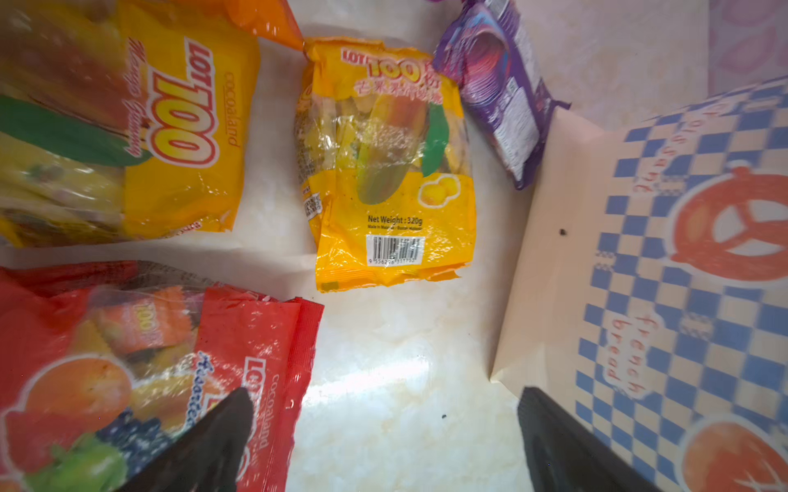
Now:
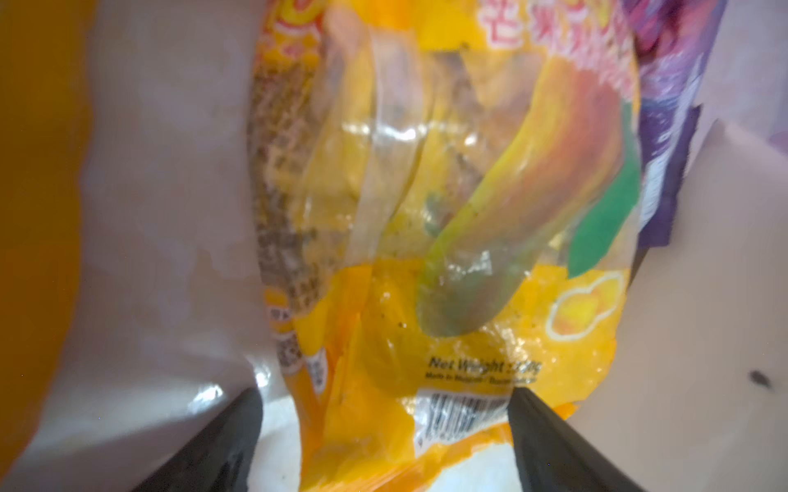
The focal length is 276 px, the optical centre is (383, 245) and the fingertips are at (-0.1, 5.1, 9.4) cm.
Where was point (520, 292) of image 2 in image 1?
[402, 184]
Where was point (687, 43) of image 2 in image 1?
[478, 76]
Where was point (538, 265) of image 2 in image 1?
[408, 172]
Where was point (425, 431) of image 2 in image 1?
[373, 256]
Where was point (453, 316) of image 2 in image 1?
[372, 194]
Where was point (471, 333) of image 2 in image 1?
[383, 202]
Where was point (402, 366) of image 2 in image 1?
[355, 217]
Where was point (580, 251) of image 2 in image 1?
[426, 164]
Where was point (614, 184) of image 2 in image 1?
[429, 134]
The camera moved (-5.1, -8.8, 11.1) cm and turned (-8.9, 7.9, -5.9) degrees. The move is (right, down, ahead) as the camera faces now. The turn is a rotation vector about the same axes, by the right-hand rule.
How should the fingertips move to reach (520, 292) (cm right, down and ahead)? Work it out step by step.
Match in image 1: (402, 184)
Lens distortion: small
Corrected for the turn = (402, 184) rotated by (8.9, -7.9, 5.9) degrees = (373, 138)
Disparity in y = 138 - 292 = -154 px
Pixels from centre = 138 - 245 = -107 px
Depth = (focal length · move down - pixels from centre · move ahead) / disparity = (276 · (-8.8) - (-107) · 11.1) / (-154) = (-2428.8 - (-1187.7)) / (-154) = -1241.1 / (-154) = 8.1 cm
Right of the camera = (x - centre x) · depth / focal length = (520 - 383) · 8.1 / 276 = 4.0 cm
Down from the camera = (y - centre y) · depth / focal length = (292 - 245) · 8.1 / 276 = 1.4 cm
From the fingertips = (right, down, depth) - fingertips = (4.0, 1.4, 8.1) - (-0.1, 5.1, 9.4) = (4.1, -3.7, -1.3) cm
Would closing now pinch that exact spot? no
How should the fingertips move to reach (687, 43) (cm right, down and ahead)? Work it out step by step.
Match in image 1: (478, 76)
Lens distortion: small
Corrected for the turn = (478, 76) rotated by (8.9, -7.9, 5.9) degrees = (465, 30)
Disparity in x = 465 - 687 = -222 px
Pixels from centre = 465 - 383 = 82 px
Depth = (focal length · move right - pixels from centre · move ahead) / disparity = (276 · (-5.1) - 82 · 11.1) / (-222) = (-1407.6 - 910.2) / (-222) = -2317.8 / (-222) = 10.4 cm
Right of the camera ≈ 11.5 cm
Down from the camera ≈ -7.1 cm
From the fingertips = (right, down, depth) - fingertips = (11.5, -7.1, 10.4) - (-0.1, 5.1, 9.4) = (11.6, -12.2, 1.0) cm
Would closing now pinch that exact spot? no
